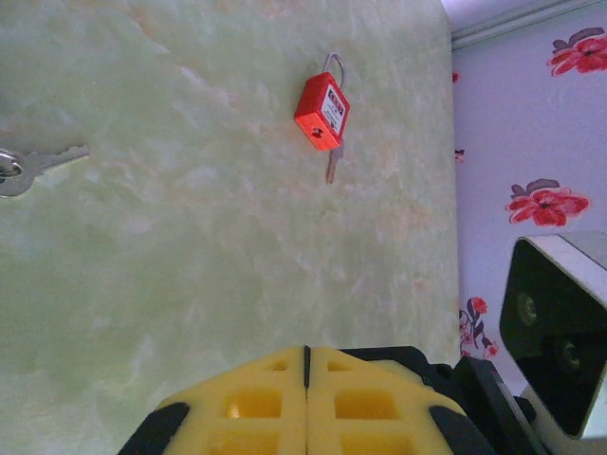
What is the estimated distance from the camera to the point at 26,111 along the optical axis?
0.138m

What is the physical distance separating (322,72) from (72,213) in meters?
0.211

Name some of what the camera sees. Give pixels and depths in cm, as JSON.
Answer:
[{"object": "red padlock", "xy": [321, 113], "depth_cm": 27.2}]

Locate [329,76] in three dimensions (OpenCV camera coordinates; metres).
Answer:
(0.020, -0.116, 0.286)

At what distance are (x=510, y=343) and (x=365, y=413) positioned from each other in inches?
2.78

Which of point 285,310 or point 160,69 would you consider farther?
point 285,310

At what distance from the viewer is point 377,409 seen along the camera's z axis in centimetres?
7.1

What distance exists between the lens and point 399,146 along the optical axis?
0.457 metres

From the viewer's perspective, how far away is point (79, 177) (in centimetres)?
15.2

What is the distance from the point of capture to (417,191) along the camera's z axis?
498 millimetres

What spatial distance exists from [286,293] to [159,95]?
14.5 cm

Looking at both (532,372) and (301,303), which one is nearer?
(532,372)

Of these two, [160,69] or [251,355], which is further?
[251,355]

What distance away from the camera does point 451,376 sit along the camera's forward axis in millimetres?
147

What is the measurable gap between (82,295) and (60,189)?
0.043 m

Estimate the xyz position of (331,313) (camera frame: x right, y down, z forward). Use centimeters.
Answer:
(2.3, 6.9, 30.1)

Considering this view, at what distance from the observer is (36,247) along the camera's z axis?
0.138m

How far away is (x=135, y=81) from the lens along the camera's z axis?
0.574 ft
